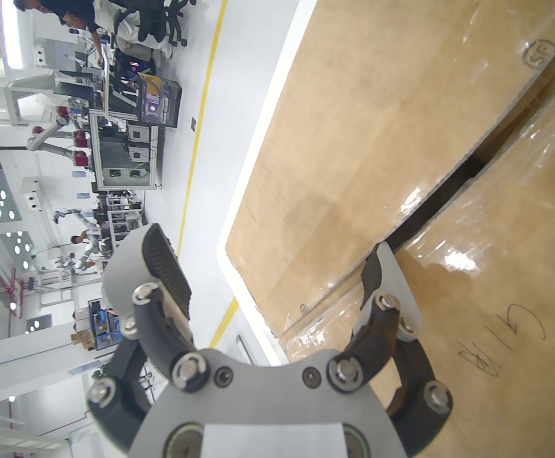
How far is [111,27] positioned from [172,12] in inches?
24.91

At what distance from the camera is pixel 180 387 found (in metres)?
0.056

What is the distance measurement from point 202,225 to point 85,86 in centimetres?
209.4

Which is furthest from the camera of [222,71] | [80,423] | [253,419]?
[80,423]

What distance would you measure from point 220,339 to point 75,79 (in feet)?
11.477

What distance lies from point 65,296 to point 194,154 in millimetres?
4628

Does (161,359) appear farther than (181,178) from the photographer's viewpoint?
No

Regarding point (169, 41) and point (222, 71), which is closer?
point (222, 71)

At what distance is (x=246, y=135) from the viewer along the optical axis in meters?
1.485

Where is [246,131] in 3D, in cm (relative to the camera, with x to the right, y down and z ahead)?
(-16.7, -72.7, 148.5)

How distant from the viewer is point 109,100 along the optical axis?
2.256 m

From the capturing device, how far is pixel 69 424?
13.673 ft

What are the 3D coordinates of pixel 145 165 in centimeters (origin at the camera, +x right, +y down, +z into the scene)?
(-194.8, -103.7, 319.5)

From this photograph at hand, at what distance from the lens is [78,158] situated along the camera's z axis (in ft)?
9.320

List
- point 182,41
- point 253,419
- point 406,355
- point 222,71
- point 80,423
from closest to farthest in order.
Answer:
point 253,419 < point 406,355 < point 222,71 < point 182,41 < point 80,423

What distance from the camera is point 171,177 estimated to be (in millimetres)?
3031

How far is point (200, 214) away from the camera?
2.346m

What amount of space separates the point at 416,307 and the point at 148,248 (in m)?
0.126

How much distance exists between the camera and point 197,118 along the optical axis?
210.5 centimetres

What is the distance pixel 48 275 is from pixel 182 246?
3672 millimetres

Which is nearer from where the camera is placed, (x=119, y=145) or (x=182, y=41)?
(x=182, y=41)

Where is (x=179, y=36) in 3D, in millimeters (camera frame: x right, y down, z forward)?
(-982, -2124, 2105)

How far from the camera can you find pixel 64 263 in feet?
13.476
